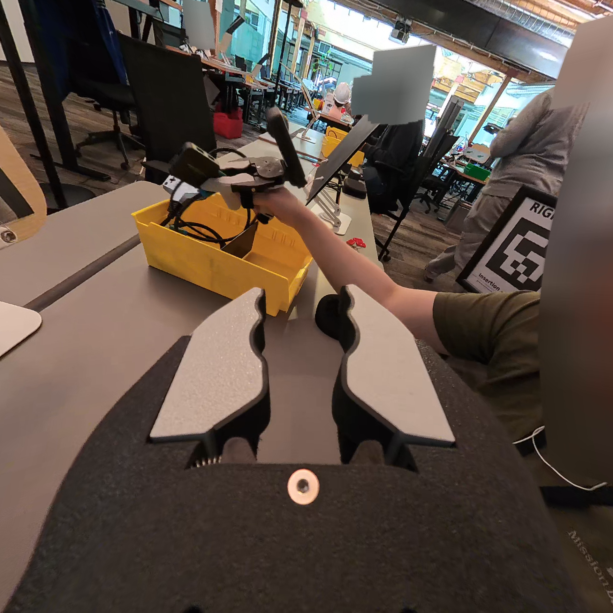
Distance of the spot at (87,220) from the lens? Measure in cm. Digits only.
53.8
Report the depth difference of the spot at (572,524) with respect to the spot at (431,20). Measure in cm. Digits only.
-405.7
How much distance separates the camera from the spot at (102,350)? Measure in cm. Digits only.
34.7
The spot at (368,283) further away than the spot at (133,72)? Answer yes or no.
No
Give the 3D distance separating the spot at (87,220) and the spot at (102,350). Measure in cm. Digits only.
35.6
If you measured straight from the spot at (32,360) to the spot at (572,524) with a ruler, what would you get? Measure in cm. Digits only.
62.0
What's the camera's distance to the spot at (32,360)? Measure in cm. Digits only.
31.2
